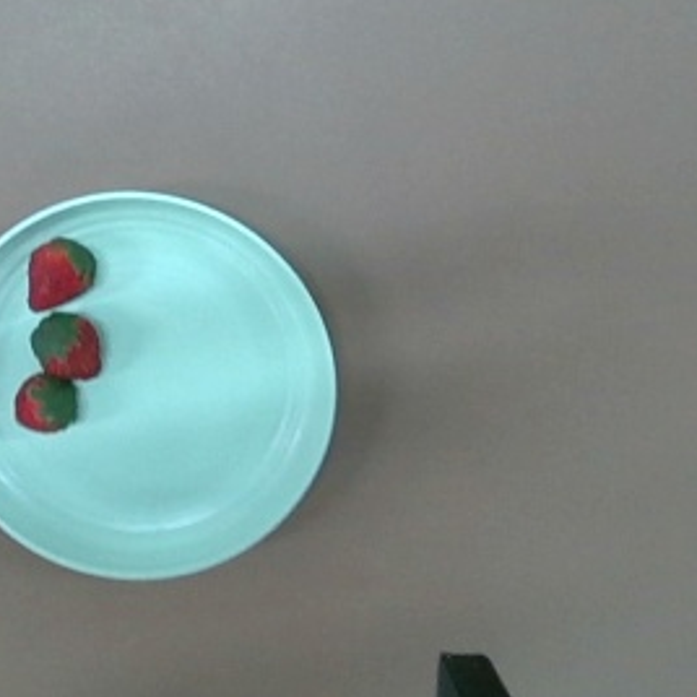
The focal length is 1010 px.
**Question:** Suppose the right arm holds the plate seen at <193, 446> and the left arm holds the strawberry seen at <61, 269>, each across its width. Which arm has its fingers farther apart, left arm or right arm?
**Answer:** right arm

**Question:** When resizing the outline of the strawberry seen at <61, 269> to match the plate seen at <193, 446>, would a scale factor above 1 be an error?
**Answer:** no

